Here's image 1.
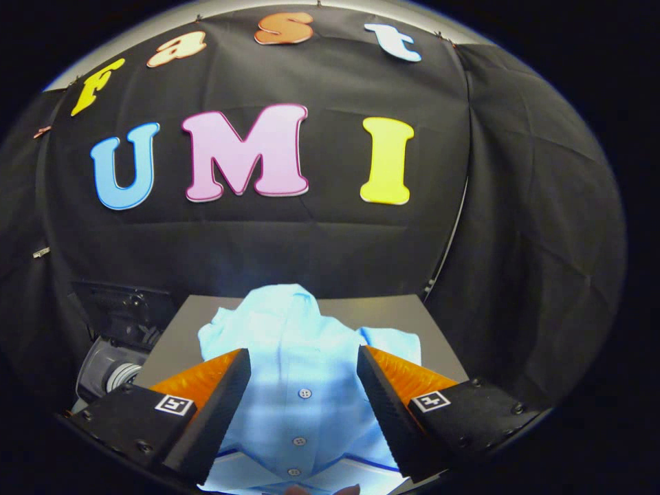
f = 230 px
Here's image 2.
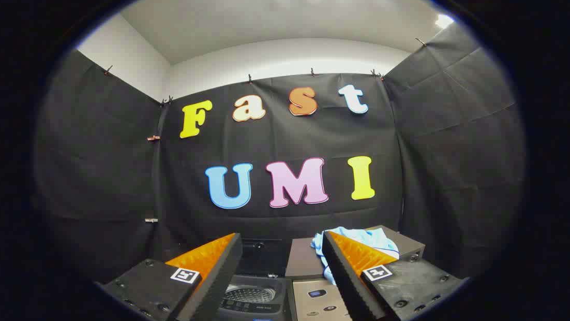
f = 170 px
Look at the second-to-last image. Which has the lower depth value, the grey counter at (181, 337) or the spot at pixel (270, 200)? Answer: grey counter at (181, 337)
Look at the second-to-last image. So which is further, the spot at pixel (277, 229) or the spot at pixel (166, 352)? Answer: spot at pixel (277, 229)
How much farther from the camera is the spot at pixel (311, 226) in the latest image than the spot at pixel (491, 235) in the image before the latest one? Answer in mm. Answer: 347
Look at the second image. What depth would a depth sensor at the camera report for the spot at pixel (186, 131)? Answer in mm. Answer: 1129
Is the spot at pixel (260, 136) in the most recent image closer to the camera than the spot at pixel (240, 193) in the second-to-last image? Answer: No.
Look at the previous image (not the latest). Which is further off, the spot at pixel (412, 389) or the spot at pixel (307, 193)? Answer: spot at pixel (307, 193)
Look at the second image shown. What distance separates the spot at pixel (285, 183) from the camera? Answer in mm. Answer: 986
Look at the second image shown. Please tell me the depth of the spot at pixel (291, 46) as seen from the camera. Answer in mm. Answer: 1553
